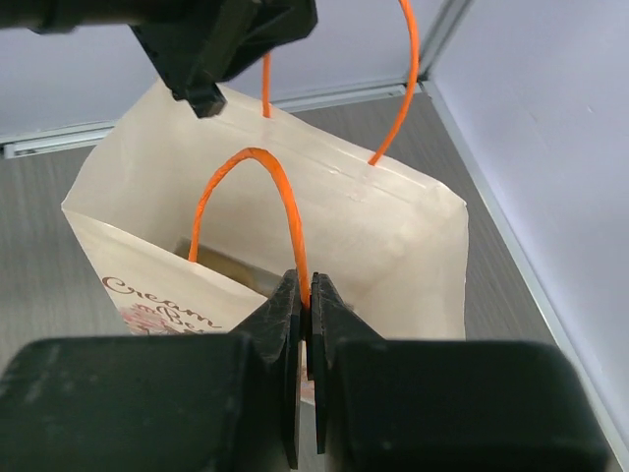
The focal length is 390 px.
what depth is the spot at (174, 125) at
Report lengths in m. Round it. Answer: 0.25 m
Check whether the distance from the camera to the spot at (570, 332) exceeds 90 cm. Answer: No
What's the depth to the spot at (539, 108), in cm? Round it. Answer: 50 cm
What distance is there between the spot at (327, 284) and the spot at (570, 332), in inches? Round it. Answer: 21 in
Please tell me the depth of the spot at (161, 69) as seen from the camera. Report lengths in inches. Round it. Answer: 5 in
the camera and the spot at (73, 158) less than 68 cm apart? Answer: Yes
